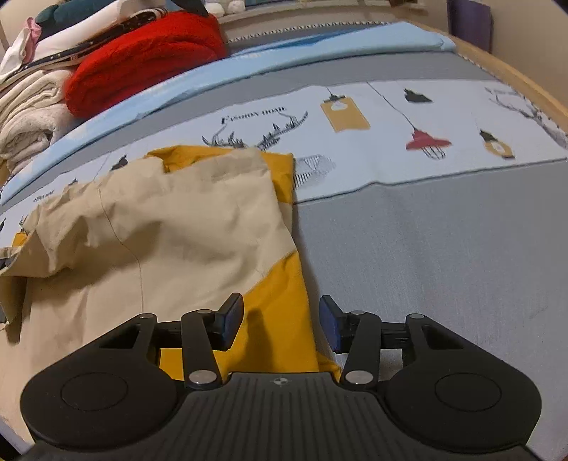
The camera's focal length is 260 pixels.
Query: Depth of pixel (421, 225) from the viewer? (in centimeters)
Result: 25.2 centimetres
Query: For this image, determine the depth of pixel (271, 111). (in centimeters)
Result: 45.3 centimetres
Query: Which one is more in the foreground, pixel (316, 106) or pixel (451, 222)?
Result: Pixel (451, 222)
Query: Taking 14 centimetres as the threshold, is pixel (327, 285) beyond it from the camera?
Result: Yes
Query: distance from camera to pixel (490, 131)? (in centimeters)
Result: 32.6 centimetres
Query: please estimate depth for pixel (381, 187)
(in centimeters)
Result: 29.2 centimetres
